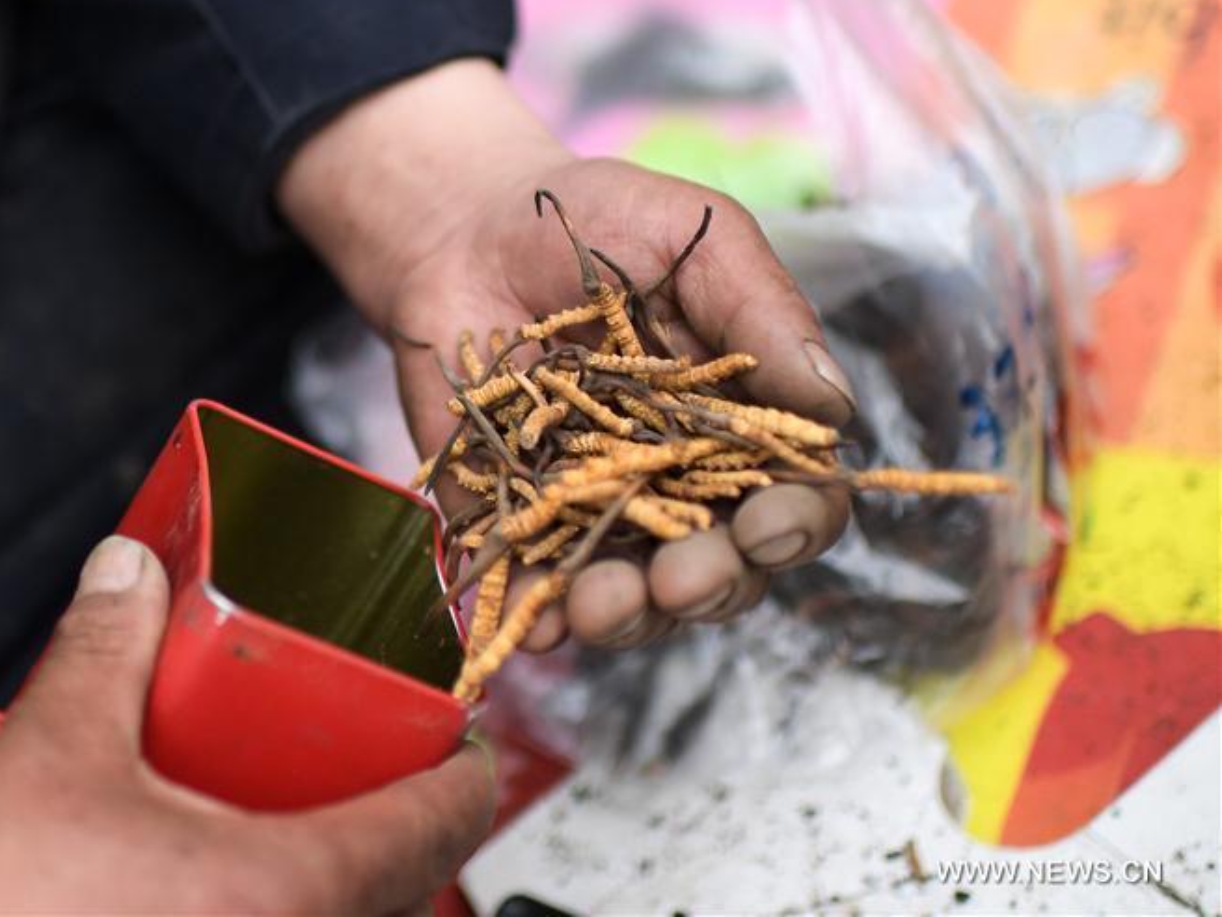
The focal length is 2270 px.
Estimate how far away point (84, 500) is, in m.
0.623
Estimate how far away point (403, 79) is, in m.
0.600
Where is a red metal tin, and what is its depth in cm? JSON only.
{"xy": [272, 630], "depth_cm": 42.4}
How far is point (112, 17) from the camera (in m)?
0.631
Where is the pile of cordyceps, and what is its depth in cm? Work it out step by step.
Position in the image: (611, 450)
Opposite edges: (416, 483), (997, 478)
Size in the image = sqrt((997 - 416)^2 + (483 - 478)^2) = 581 px
Actual size: about 12.4 cm
Distance = focal length * actual size / size in the image = 2270 * 12.4 / 581 = 48.4 cm
